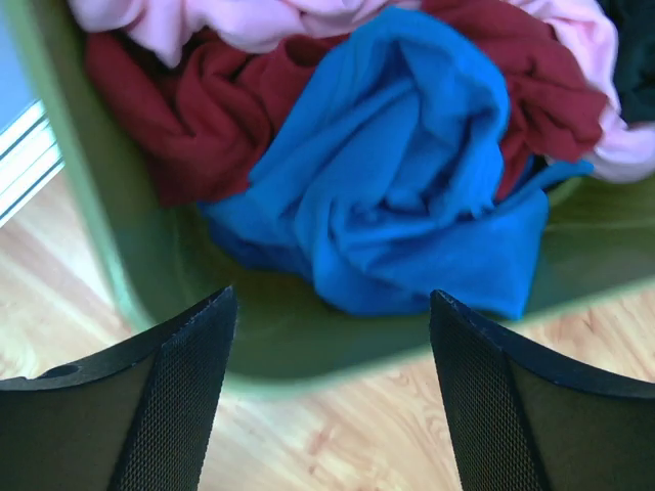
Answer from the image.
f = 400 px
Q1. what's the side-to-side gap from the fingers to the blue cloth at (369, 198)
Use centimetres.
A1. Right 1.8 centimetres.

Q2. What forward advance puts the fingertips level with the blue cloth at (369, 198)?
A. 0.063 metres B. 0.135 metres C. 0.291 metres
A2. A. 0.063 metres

